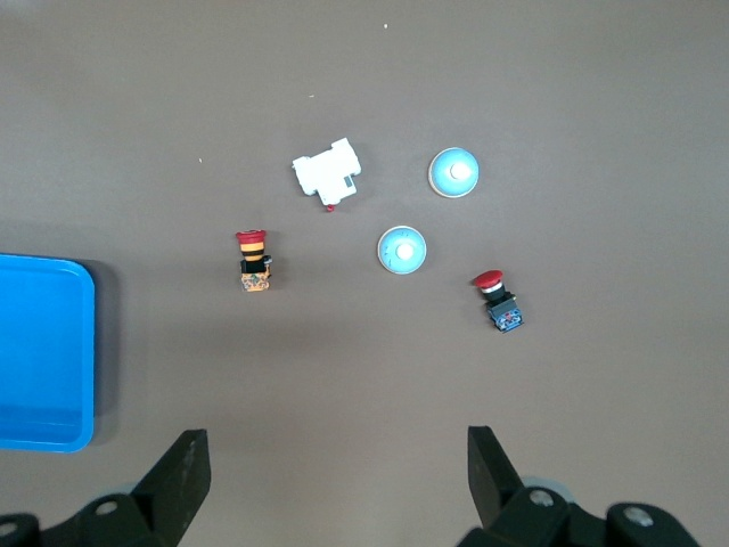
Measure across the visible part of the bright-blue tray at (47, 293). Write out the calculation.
Physical size ≈ 25.9 cm
Opposite edges: (47, 259), (47, 450)
Apparent size = 450 − 259 = 191 px
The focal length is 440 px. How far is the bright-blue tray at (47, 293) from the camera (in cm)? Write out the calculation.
Depth = focal length × physical size ÷ apparent size = 440 × 25.9 ÷ 191 = 59.7 cm
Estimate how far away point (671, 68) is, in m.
0.563
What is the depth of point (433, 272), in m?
0.596
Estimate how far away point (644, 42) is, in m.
0.558
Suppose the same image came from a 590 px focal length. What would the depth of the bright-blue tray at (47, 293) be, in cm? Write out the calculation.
Depth = focal length × physical size ÷ apparent size = 590 × 25.9 ÷ 191 = 80.0 cm
